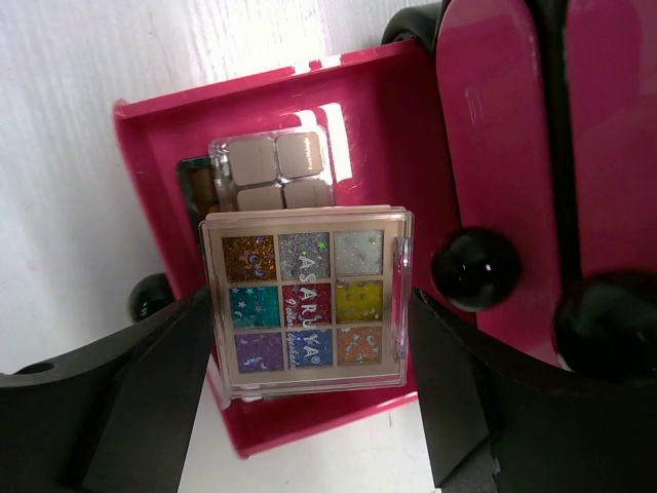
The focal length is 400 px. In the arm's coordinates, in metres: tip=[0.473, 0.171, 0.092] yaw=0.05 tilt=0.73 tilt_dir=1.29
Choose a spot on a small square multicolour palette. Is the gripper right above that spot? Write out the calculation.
Small square multicolour palette: pixel (311, 282)
Where the gripper would land: (311, 297)
Error right in the image ≈ -0.002 m
Error up in the image ≈ 0.007 m
Image right, in the arm's axes = (cos(yaw), sin(yaw)) = (cos(0.05), sin(0.05)) = (0.999, 0.050)
Image up, in the arm's axes = (-sin(yaw), cos(yaw)) = (-0.050, 0.999)
Move = error right × image right + error up × image up = -0.002 × (0.999, 0.050) + 0.007 × (-0.050, 0.999) = (-0.002, 0.007) m
Target = tip + move = (0.473, 0.171) + (-0.002, 0.007) = (0.471, 0.178) m
Distance to move = √((-0.002)² + 0.007²) = 0.007 m
Lined up (within 0.02 m)? 0.007 < 0.02, so yes
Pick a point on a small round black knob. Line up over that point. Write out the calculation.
Small round black knob: pixel (151, 295)
Where the gripper would land: (311, 297)
Error right in the image ≈ -0.062 m
Error up in the image ≈ -0.008 m
Image right, in the arm's axes = (cos(yaw), sin(yaw)) = (cos(0.05), sin(0.05)) = (0.999, 0.050)
Image up, in the arm's axes = (-sin(yaw), cos(yaw)) = (-0.050, 0.999)
Move = error right × image right + error up × image up = -0.062 × (0.999, 0.050) + (-0.008) × (-0.050, 0.999) = (-0.062, -0.011) m
Target = tip + move = (0.473, 0.171) + (-0.062, -0.011) = (0.411, 0.160) m
Distance to move = √((-0.062)² + (-0.011)²) = 0.063 m
Lined up to begin with (within 0.02 m)? 0.063 ≥ 0.02, so no
